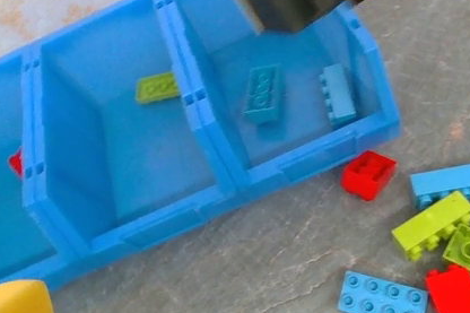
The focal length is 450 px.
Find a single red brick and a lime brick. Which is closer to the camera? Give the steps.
Single red brick: at (367, 173), depth ≈ 39.5 cm
Lime brick: at (157, 87), depth ≈ 53.0 cm
Comparison: 39.5 < 53.0
Answer: single red brick
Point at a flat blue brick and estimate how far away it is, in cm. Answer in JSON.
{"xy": [386, 301], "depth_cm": 34.1}
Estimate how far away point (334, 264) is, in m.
0.384
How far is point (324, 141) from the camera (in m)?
0.384
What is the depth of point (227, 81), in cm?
51.8
